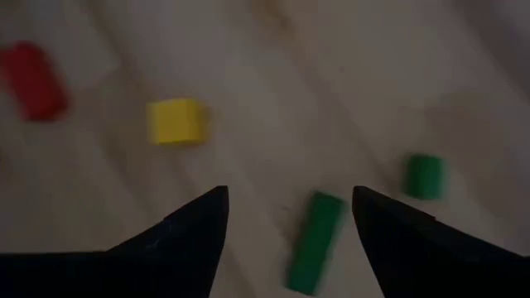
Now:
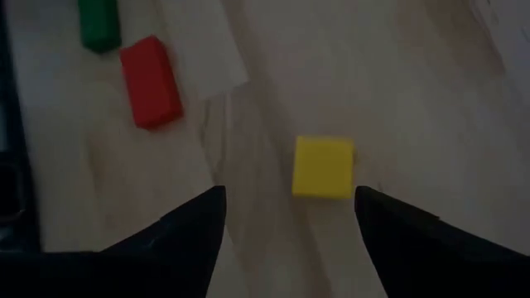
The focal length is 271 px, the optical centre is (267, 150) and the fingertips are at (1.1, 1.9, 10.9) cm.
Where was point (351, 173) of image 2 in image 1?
[195, 121]
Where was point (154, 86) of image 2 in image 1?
[37, 85]
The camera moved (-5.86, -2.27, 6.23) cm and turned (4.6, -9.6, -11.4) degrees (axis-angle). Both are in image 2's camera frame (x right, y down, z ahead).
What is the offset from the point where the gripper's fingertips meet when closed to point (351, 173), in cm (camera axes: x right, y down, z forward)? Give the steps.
In image 1: (195, 121)
Lens distortion: small
Corrected for the turn = (195, 121) rotated by (-4.6, 9.6, 11.4) degrees = (247, 135)
Disparity in x = 247 - 351 = -104 px
Pixels from centre = 247 - 267 = -20 px
Depth = (focal length * move right - pixels from centre * move ahead) / disparity = (271 * (-5.86) - (-20) * 6.23) / (-104) = (-1588.06 - (-124.6)) / (-104) = -1463.46 / (-104) = 14.1 cm
Right of the camera = (x - centre x) * depth / focal length = (351 - 267) * 14.1 / 271 = 4.4 cm
Down from the camera = (y - centre y) * depth / focal length = (173 - 150) * 14.1 / 271 = 1.2 cm
From the fingertips = (right, down, depth) - fingertips = (4.4, 1.2, 14.1) - (1.1, 1.9, 10.9) = (3.3, -0.7, 3.2) cm
Between the fingers? no
